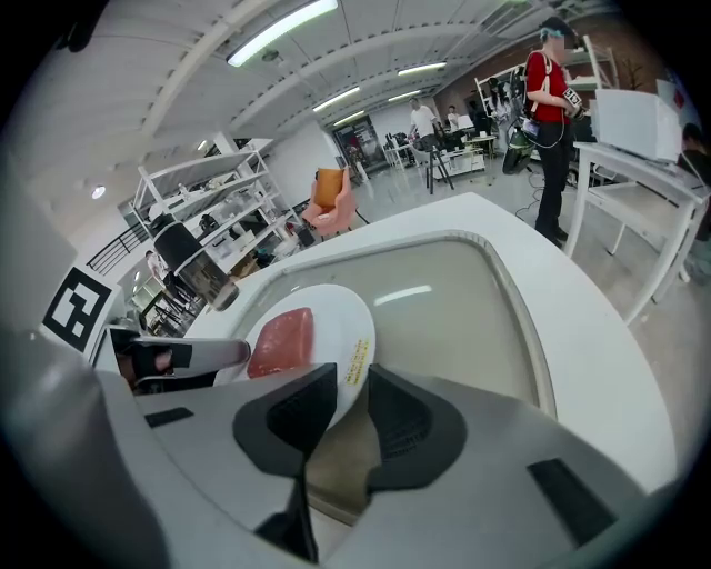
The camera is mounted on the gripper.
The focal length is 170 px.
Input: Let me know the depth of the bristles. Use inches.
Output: No bristles visible
Input: Any meat in view?
Output: Yes
Input: dist the spot at pixel (473,316) to the spot at pixel (298,147), in inches?
Output: Approximately 229.0 inches
